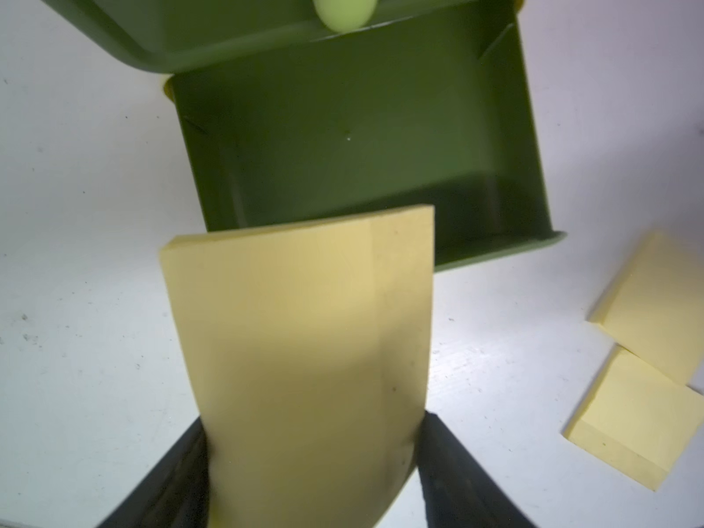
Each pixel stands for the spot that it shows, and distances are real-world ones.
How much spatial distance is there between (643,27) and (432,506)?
1.038 ft

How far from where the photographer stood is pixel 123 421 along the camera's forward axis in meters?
0.223

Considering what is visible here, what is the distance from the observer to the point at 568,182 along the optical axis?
0.753ft

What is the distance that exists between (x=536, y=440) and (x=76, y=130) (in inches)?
16.41

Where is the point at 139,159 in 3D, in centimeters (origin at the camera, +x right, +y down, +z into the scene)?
(-16.1, -7.4, 21.0)

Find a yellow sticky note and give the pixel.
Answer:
[297, 319]

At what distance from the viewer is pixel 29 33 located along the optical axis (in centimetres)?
19.8

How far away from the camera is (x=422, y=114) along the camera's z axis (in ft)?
0.707

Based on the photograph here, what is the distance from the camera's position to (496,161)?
0.216m

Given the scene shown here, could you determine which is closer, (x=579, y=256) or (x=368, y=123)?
(x=368, y=123)

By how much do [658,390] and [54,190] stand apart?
47.8 centimetres

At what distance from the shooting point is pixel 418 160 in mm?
218

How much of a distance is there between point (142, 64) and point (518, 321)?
0.272 m

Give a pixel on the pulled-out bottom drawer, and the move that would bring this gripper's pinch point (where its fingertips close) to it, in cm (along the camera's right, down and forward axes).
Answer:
(365,151), offset (1.7, -12.6, 11.9)

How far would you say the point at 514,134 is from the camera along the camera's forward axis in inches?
7.59

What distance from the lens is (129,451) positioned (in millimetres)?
226

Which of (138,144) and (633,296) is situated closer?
(138,144)

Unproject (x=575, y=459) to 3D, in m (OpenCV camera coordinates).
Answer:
(0.171, 0.141, 0.246)

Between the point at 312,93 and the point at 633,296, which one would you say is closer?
the point at 312,93
